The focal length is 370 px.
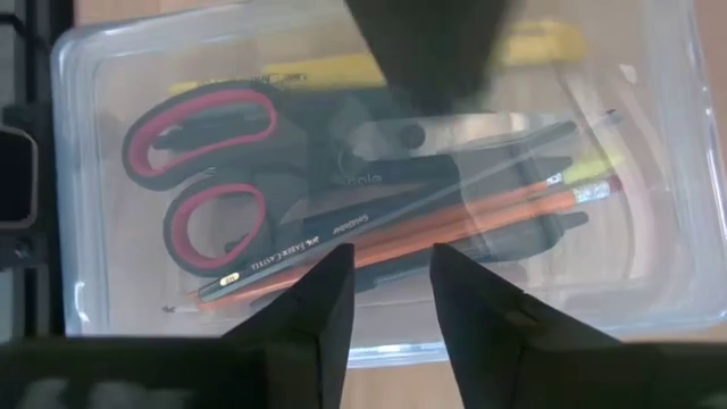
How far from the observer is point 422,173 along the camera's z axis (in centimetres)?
15.3

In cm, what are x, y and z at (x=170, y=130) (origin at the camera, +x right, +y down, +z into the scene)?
(-8.8, -3.4, 16.7)

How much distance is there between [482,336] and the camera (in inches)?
2.84

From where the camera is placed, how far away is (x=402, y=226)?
0.153 metres

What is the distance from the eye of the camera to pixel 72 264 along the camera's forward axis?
162 mm

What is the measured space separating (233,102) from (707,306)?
20.8 centimetres

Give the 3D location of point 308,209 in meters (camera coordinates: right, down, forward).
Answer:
(-0.023, 0.002, 0.156)

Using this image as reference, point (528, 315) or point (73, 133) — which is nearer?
point (528, 315)

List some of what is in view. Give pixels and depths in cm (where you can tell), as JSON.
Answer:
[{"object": "dark pencil", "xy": [340, 232], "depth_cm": 15.4}, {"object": "yellow pen", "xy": [329, 69], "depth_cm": 16.2}, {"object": "orange pencil", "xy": [499, 222]}, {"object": "red-handled scissors", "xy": [210, 170], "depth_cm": 16.3}, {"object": "supply box", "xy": [636, 273], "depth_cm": 14.3}]

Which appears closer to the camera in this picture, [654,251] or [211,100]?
[654,251]

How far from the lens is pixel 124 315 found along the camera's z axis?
16.3 centimetres

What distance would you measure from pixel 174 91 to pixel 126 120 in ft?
0.086

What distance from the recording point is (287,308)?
66 millimetres

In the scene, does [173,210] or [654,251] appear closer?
[654,251]

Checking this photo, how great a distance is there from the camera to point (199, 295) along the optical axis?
16.0 centimetres

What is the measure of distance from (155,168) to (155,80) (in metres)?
0.042

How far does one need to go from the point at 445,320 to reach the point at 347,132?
0.093m

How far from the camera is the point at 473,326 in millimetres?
76
